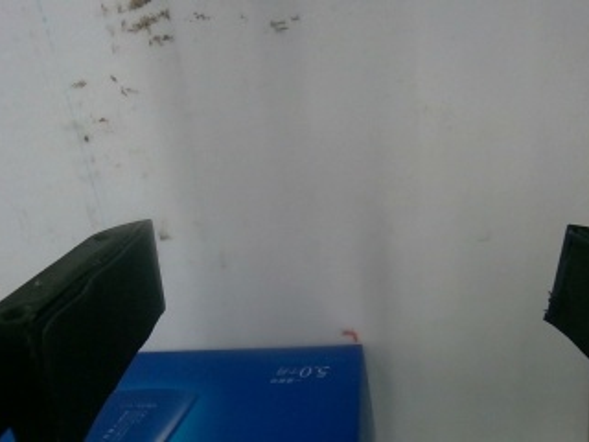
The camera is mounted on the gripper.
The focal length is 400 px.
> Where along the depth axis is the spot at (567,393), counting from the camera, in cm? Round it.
24
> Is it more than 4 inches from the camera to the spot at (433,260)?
yep
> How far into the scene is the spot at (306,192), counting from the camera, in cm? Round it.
24
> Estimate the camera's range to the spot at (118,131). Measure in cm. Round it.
25
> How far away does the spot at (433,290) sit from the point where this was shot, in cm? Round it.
24
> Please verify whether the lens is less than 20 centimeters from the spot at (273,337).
nope
